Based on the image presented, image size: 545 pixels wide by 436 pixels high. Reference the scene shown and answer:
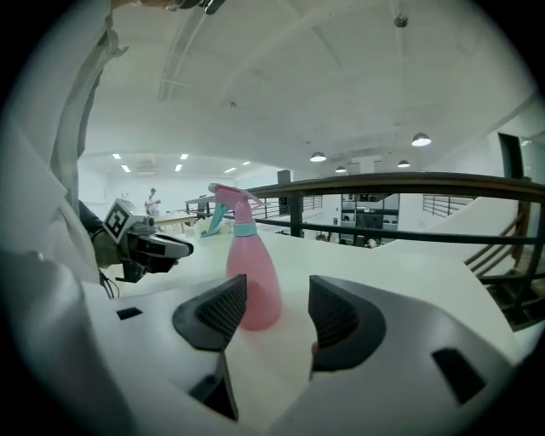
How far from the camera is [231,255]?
122 mm

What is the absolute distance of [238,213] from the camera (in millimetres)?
129

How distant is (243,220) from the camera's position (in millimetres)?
127

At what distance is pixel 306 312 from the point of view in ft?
0.53

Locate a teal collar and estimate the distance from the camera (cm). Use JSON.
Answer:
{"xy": [243, 227], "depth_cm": 12.4}

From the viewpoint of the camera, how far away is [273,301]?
4.97 inches

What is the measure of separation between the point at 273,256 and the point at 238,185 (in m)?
6.20

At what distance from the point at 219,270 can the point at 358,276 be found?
326 millimetres

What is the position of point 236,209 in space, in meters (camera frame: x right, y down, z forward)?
(-0.040, -0.005, 0.132)

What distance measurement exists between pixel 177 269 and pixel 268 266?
32.0 cm

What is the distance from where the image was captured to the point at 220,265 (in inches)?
12.95

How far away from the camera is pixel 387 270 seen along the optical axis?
221mm

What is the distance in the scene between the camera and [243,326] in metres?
0.13

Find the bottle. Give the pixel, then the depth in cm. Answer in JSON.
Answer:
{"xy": [253, 280], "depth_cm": 11.1}

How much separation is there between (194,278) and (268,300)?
233 mm

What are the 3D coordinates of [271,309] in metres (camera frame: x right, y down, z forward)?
(-0.003, 0.105, 0.124)
